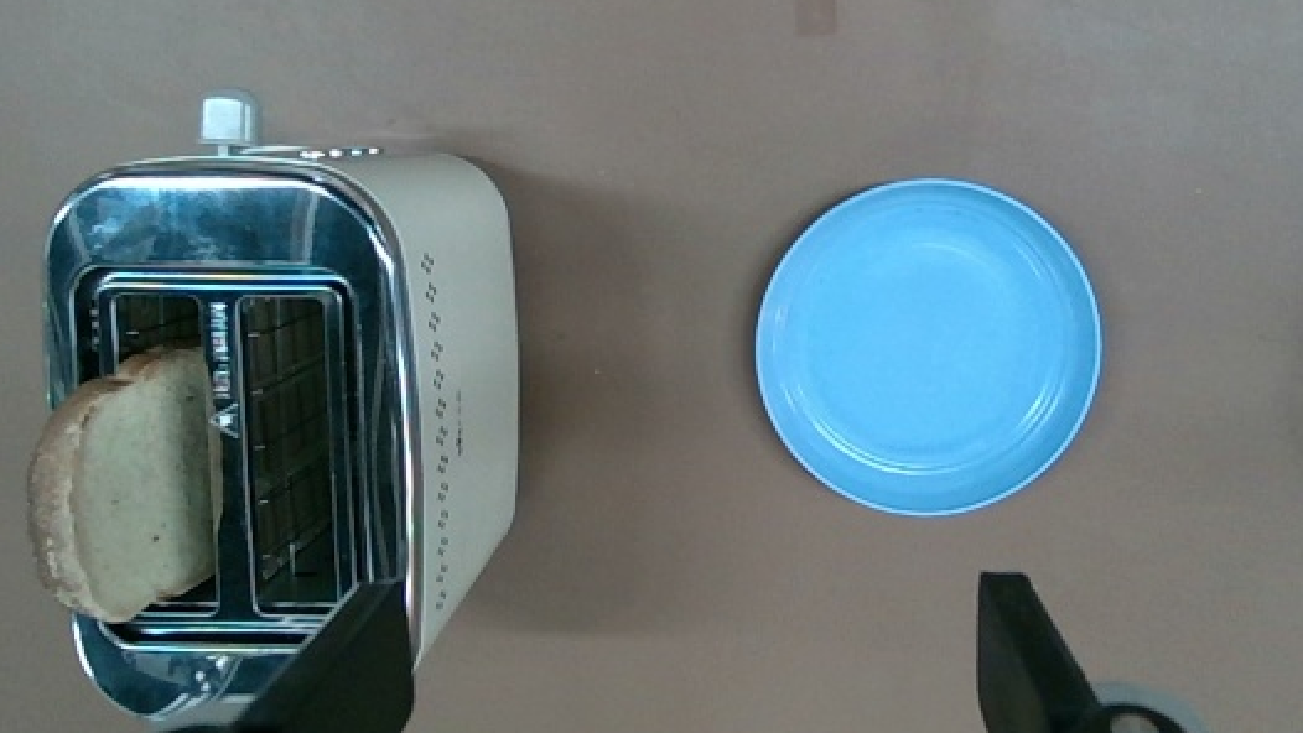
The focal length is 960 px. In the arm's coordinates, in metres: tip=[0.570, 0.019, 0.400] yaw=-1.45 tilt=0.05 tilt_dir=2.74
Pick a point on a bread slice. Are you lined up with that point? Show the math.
Bread slice: at (122, 484)
Where the gripper would land: (761, 251)
Gap right in the image ≈ -0.249 m
Gap up in the image ≈ -0.057 m
Image right, in the arm's axes = (cos(yaw), sin(yaw)) = (cos(-1.45), sin(-1.45)) = (0.121, -0.993)
Image up, in the arm's axes = (-sin(yaw), cos(yaw)) = (0.993, 0.121)
Move = gap right × image right + gap up × image up = -0.249 × (0.121, -0.993) + (-0.057) × (0.993, 0.121) = (-0.087, 0.240) m
Target = tip + move = (0.570, 0.019) + (-0.087, 0.240) = (0.483, 0.259) m
Length of the move = √((-0.087)² + 0.240²) = 0.255 m
Lined up (within 0.02 m)? 0.255 ≥ 0.02, so no
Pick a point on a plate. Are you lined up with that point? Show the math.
Plate: at (927, 355)
Where the gripper would land: (761, 251)
Gap right in the image ≈ 0.097 m
Gap up in the image ≈ -0.062 m
Image right, in the arm's axes = (cos(yaw), sin(yaw)) = (cos(-1.45), sin(-1.45)) = (0.121, -0.993)
Image up, in the arm's axes = (-sin(yaw), cos(yaw)) = (0.993, 0.121)
Move = gap right × image right + gap up × image up = 0.097 × (0.121, -0.993) + (-0.062) × (0.993, 0.121) = (-0.050, -0.104) m
Target = tip + move = (0.570, 0.019) + (-0.050, -0.104) = (0.520, -0.085) m
Length of the move = √((-0.050)² + (-0.104)²) = 0.115 m
Lined up (within 0.02 m)? 0.115 ≥ 0.02, so no
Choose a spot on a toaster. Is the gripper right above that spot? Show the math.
Toaster: at (338, 276)
Where the gripper would land: (761, 251)
Gap right in the image ≈ -0.167 m
Gap up in the image ≈ 0.020 m (as if seen from straight overhead; perspective puts the point's pixel below the landing spot)
Image right, in the arm's axes = (cos(yaw), sin(yaw)) = (cos(-1.45), sin(-1.45)) = (0.121, -0.993)
Image up, in the arm's axes = (-sin(yaw), cos(yaw)) = (0.993, 0.121)
Move = gap right × image right + gap up × image up = -0.167 × (0.121, -0.993) + 0.020 × (0.993, 0.121) = (0.000, 0.168) m
Target = tip + move = (0.570, 0.019) + (0.000, 0.168) = (0.570, 0.187) m
Length of the move = √(0.000² + 0.168²) = 0.168 m
Lined up (within 0.02 m)? 0.168 ≥ 0.02, so no
